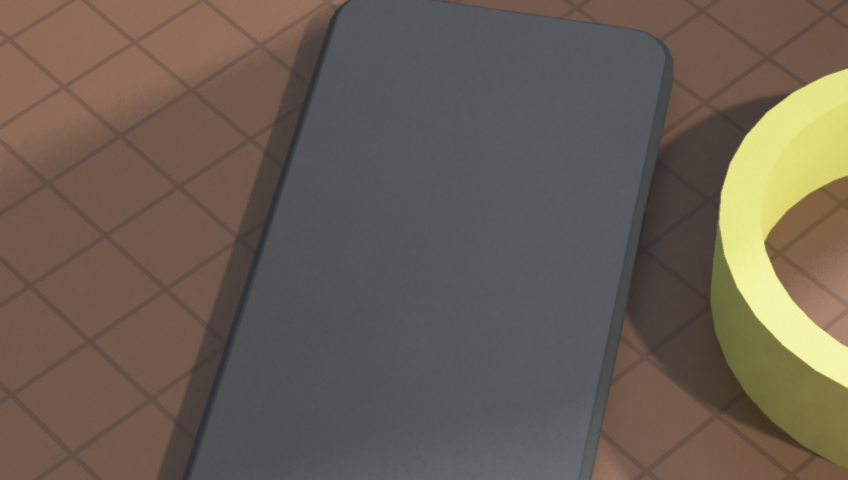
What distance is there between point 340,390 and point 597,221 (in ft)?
0.217

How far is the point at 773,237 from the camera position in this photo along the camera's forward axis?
557 millimetres

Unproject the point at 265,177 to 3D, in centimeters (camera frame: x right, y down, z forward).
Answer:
(-3.3, -1.3, 56.8)

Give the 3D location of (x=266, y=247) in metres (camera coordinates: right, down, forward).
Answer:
(-0.032, 0.002, 0.545)

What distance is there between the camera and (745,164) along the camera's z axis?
1.764 feet

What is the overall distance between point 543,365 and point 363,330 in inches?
1.42

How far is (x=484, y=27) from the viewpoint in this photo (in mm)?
585

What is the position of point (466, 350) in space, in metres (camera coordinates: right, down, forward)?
(0.008, 0.021, 0.528)

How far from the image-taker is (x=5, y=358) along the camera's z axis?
53.8cm

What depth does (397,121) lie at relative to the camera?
22.33 inches

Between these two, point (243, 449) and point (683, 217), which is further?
point (683, 217)

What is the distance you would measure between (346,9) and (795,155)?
0.345 feet

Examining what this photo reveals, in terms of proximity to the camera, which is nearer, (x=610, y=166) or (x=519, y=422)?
(x=519, y=422)

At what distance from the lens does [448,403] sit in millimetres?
520

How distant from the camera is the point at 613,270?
541 mm

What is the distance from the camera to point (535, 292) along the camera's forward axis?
21.16 inches

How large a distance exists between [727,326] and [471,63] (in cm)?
8.7

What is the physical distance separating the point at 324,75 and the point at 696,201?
0.083 m

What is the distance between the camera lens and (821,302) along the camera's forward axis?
0.546m

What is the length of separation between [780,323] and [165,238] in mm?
129
